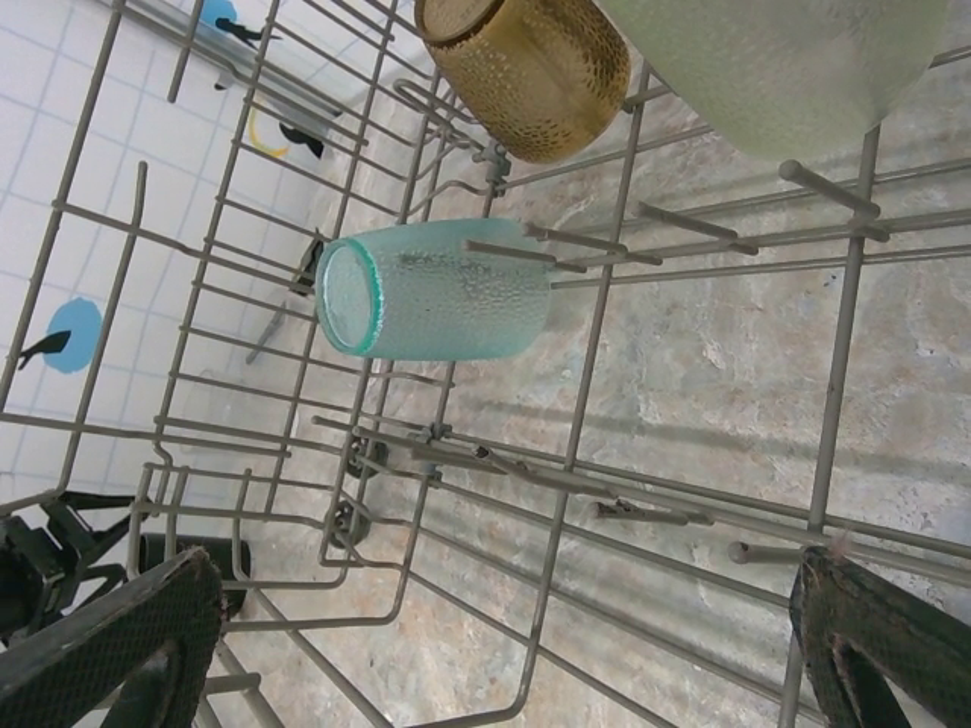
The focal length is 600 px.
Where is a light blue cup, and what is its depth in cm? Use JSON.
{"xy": [433, 288], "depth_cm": 26.6}
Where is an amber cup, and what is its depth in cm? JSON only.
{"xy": [531, 69], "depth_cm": 23.7}
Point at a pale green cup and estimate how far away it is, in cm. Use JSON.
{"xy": [774, 61], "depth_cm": 17.0}
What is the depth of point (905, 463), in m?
0.202
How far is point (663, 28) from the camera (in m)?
0.168
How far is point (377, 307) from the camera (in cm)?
25.4
